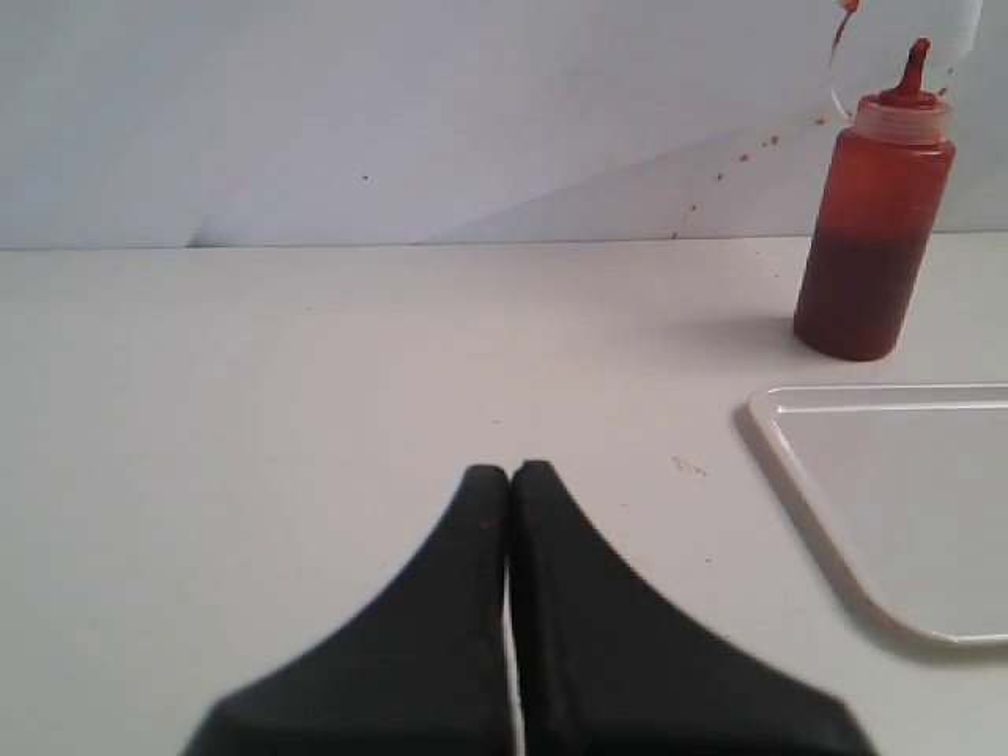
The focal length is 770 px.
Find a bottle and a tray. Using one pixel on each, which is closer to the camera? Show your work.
Bottle: pixel (871, 251), depth ≈ 50.0 cm
Tray: pixel (849, 471), depth ≈ 42.7 cm
Depths: 42.7 < 50.0
Answer: tray
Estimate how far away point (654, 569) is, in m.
0.363
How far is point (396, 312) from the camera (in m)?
0.578
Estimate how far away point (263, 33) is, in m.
0.573
